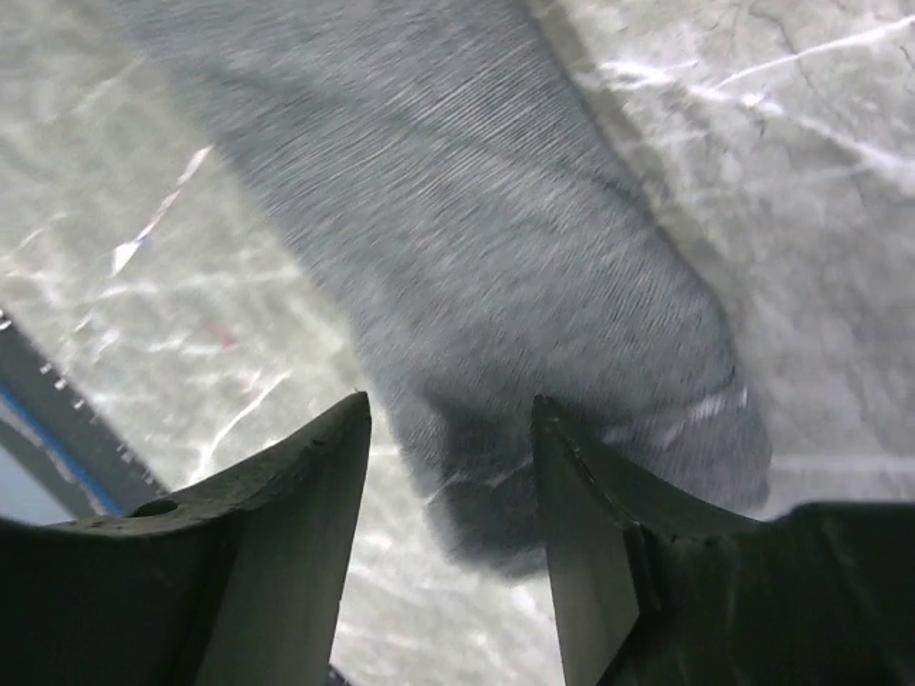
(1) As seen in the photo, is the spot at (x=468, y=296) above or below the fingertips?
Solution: above
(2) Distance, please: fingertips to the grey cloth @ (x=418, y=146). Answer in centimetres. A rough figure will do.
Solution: ~7 cm
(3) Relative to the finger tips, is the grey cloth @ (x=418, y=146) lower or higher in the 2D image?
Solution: higher
